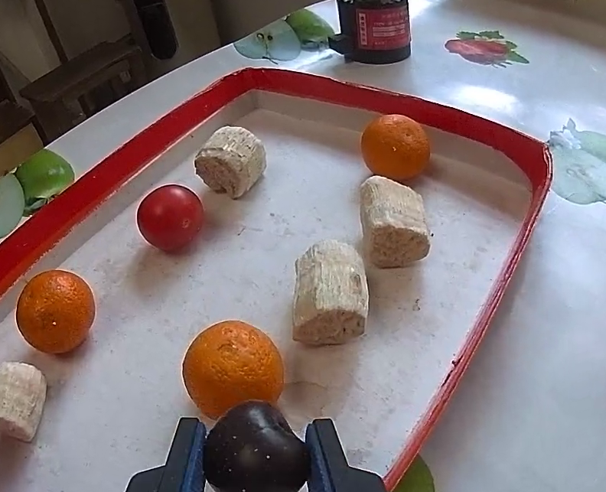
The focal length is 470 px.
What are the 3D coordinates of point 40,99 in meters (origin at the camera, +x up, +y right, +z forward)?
(0.493, -0.803, 1.272)

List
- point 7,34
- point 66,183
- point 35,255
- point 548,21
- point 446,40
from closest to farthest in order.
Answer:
point 35,255
point 66,183
point 446,40
point 548,21
point 7,34

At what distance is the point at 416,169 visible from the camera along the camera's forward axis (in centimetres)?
23.0

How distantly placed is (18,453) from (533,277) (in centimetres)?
23.4

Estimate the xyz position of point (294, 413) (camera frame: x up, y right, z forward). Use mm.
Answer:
(-59, -2, 160)

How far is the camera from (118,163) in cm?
24.8

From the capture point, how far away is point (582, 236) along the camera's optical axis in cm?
20.9

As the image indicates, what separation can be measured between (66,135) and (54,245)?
10.9 cm

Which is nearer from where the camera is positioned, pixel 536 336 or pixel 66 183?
pixel 536 336

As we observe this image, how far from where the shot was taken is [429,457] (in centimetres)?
14.5

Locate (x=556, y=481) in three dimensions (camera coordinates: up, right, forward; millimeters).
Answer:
(-77, 91, 131)

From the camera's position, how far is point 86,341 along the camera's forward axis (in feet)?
0.625

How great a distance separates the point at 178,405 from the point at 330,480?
9.4 centimetres

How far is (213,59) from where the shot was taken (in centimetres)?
35.2

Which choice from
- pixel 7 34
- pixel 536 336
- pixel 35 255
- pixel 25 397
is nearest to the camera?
pixel 25 397

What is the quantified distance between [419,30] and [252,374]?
1.265 feet

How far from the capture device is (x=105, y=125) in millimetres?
304

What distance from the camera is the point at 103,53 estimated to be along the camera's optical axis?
1.438 meters

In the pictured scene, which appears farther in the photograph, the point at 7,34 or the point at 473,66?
the point at 7,34

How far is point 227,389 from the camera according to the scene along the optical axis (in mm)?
143

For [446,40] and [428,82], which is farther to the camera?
[446,40]

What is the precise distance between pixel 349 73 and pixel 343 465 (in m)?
0.320

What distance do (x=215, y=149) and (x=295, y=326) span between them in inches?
4.23
